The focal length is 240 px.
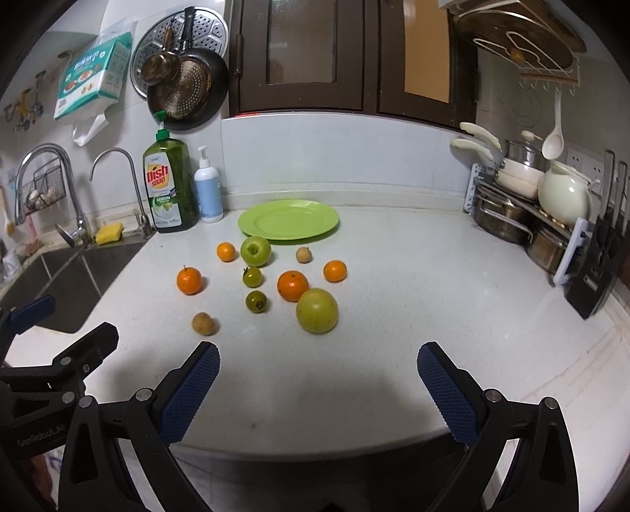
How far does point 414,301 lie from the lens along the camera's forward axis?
0.33 m

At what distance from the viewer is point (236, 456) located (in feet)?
0.53

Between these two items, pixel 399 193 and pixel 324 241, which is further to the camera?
pixel 399 193

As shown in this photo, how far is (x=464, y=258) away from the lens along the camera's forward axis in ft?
1.43

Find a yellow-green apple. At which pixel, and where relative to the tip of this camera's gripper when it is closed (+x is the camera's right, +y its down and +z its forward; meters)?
[317, 310], offset (-0.002, 0.006, 0.134)

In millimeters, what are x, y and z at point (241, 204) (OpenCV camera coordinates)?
(-206, -180, 612)

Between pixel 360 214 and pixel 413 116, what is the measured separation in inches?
14.13

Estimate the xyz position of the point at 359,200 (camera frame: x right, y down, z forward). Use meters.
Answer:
(0.113, -0.195, 0.639)

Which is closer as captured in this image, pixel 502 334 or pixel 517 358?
pixel 517 358

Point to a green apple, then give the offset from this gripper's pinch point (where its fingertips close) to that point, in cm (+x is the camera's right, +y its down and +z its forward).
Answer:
(256, 250), offset (-9.9, -7.0, 24.5)

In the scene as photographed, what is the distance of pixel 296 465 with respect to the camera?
165mm

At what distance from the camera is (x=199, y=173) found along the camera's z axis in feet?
1.58

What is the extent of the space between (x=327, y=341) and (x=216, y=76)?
0.60 m

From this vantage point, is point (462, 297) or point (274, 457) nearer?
point (274, 457)

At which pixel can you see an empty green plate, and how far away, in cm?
(288, 219), 55.0 cm

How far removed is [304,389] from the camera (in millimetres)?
221

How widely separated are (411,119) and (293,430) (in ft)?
2.53

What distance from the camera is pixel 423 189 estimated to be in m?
0.65

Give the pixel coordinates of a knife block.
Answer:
[598,259]

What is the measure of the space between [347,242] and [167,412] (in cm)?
43.7

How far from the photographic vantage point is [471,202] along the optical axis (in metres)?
0.64
